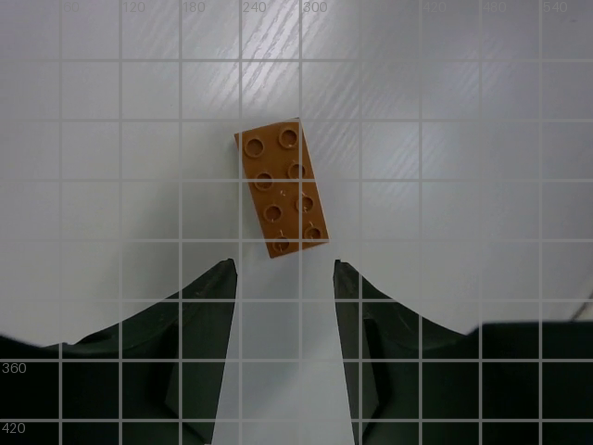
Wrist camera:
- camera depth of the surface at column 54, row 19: 6in
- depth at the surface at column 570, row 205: 9in
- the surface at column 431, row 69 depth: 8in
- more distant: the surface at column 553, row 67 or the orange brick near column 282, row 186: The surface at column 553, row 67
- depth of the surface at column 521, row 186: 9in
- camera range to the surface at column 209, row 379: 4in
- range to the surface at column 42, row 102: 7in
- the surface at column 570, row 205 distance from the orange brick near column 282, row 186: 7in
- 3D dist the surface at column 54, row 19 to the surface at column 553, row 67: 10in
